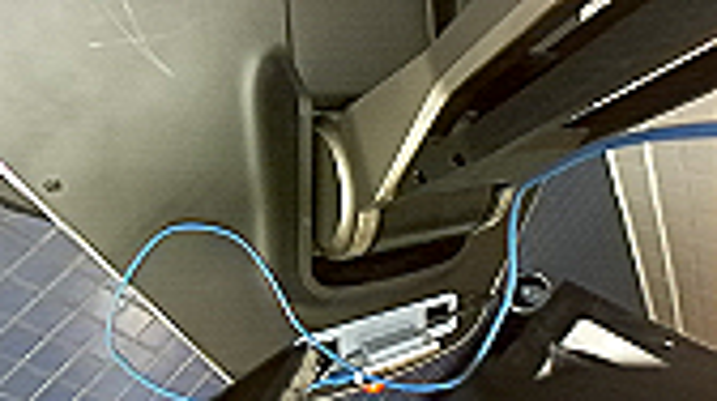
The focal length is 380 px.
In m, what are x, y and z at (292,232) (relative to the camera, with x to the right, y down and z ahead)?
(-0.054, 0.019, 0.336)

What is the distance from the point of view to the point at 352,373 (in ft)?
1.30

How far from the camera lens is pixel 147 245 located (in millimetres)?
299

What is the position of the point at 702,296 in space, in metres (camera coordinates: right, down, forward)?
(1.292, 0.317, 1.405)

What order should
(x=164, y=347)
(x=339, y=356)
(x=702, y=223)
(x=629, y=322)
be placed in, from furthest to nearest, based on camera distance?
(x=702, y=223), (x=629, y=322), (x=164, y=347), (x=339, y=356)

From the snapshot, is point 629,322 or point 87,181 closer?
point 87,181

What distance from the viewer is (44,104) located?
0.26m

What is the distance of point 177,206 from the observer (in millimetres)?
307

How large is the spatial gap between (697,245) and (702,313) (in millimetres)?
461

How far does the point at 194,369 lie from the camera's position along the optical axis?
71.6cm

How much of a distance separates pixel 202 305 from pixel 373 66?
290 millimetres

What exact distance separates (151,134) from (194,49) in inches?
2.90

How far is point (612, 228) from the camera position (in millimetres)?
1378

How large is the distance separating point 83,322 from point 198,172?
0.45m

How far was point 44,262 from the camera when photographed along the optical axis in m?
0.54

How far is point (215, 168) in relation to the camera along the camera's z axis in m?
0.32

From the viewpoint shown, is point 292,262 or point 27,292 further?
point 27,292

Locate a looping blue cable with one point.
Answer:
(194, 228)
